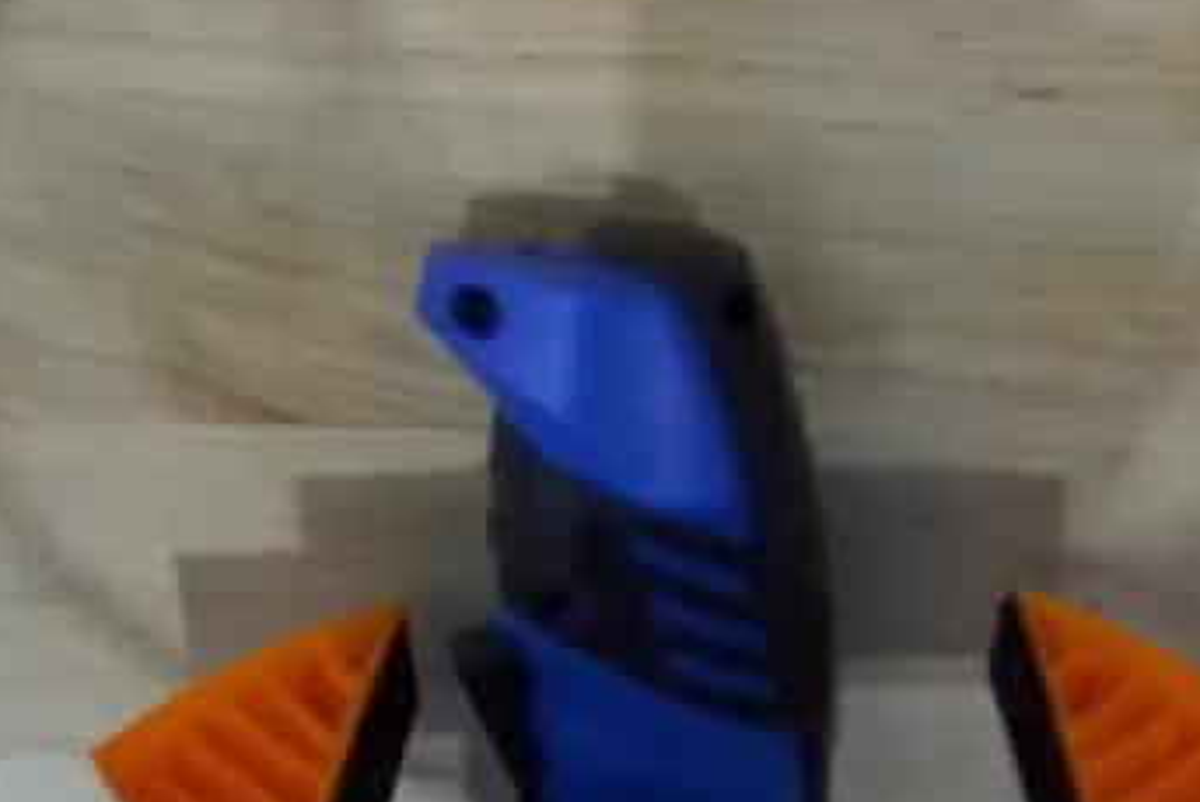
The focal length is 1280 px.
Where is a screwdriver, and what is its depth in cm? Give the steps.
Pixel: (655, 709)
Edge pixels: (489, 740), (830, 703)
Apparent size = sqrt((830 - 489)**2 + (740 - 703)**2) = 343 px
Actual size ~ 5.0 cm
Distance = focal length * actual size / apparent size = 1280 * 5.0 / 343 = 18.7 cm
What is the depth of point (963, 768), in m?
0.231
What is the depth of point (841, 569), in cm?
21.2
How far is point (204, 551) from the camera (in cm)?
20.2
